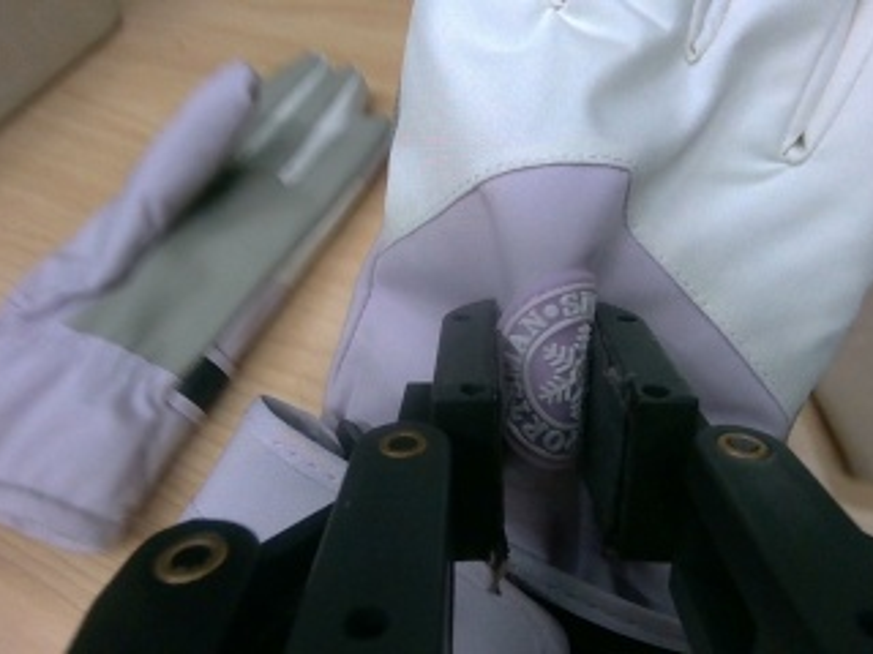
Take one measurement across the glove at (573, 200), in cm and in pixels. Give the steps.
Actual span ≈ 9.3 cm
Edges: (400, 116), (842, 331)
Span in pixels = √((842 − 400)² + (331 − 116)²) = 492 px
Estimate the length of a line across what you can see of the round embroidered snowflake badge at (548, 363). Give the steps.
Actual span ≈ 2.8 cm
Edges: (548, 292), (548, 464)
Span in pixels = 464 − 292 = 172 px
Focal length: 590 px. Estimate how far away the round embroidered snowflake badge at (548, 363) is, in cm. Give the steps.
Depth = focal length × actual span / span in pixels = 590 × 2.8 / 172 = 9.6 cm
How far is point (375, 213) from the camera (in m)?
0.278
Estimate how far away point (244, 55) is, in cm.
35.8
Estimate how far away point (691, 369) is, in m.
0.111
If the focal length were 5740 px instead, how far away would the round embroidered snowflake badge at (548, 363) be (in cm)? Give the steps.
Depth = focal length × actual span / span in pixels = 5740 × 2.8 / 172 = 93.4 cm
